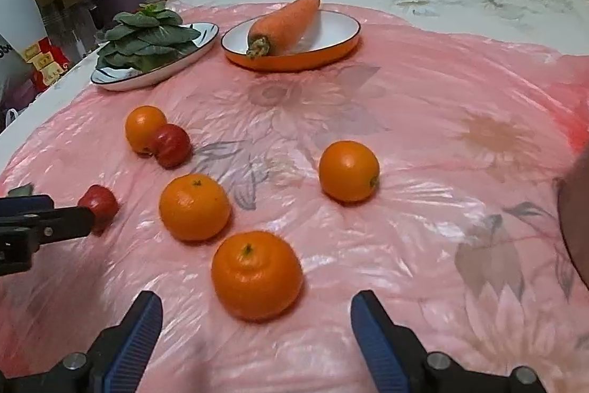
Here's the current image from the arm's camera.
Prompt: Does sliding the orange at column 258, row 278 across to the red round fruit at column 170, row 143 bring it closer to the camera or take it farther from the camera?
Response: farther

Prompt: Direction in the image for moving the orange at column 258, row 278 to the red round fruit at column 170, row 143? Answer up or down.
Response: up

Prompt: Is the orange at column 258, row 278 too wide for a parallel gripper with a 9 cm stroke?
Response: Nope.

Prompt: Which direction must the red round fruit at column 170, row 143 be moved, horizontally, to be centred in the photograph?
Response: right

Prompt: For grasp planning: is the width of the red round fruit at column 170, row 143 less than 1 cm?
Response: Nope.

